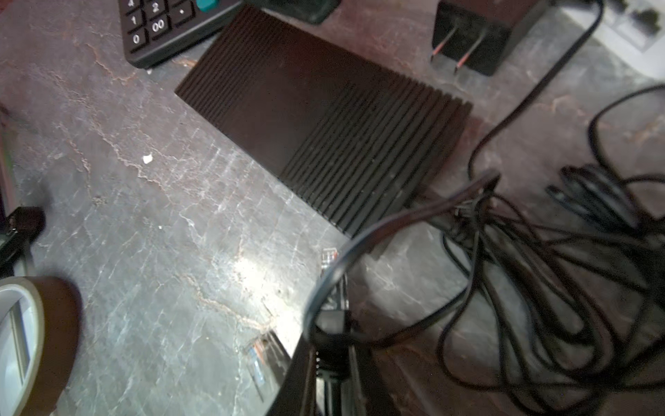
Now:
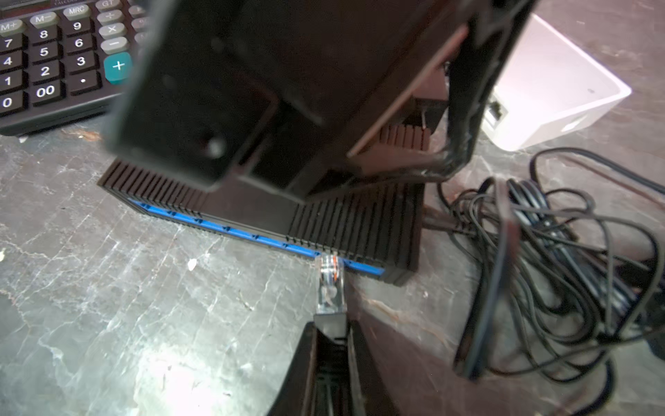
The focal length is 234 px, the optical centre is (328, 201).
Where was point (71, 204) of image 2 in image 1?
[186, 120]
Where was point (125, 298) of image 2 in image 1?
[227, 190]
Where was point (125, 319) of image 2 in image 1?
[229, 204]
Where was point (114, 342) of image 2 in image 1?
[223, 219]
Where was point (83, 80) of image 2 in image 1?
[182, 11]
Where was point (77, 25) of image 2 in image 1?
out of view
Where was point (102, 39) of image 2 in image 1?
out of view
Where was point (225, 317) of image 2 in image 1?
[299, 209]
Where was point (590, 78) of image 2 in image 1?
out of view
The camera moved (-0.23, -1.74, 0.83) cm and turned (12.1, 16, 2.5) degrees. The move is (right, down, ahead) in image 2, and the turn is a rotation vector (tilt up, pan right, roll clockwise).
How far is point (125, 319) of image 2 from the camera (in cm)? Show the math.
Match in image 1: (229, 204)
Lens distortion: small, but non-square pixels can throw off triangulation
Depth by eye ≈ 10.4 cm
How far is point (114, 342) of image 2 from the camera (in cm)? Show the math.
Match in image 1: (223, 219)
Lens distortion: small, but non-square pixels can throw off triangulation
Depth by eye ≈ 10.1 cm
